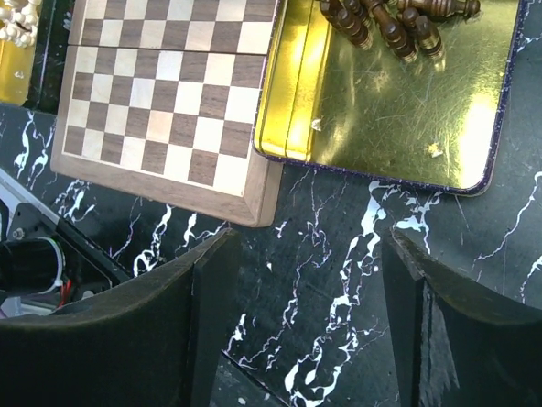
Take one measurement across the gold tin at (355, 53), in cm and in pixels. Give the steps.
Real size ≈ 17.4 cm
Endpoints: (273, 38), (506, 83)
Size in pixels = sqrt((506 - 273)^2 + (83 - 38)^2) = 237 px
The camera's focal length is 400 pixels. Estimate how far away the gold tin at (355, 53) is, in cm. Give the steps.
Depth = focal length * real size / size in pixels = 400 * 17.4 / 237 = 29.4 cm
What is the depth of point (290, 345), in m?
0.34
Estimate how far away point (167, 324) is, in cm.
8.7
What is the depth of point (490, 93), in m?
0.28
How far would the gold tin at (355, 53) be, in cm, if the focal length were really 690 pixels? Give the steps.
Depth = focal length * real size / size in pixels = 690 * 17.4 / 237 = 50.7 cm
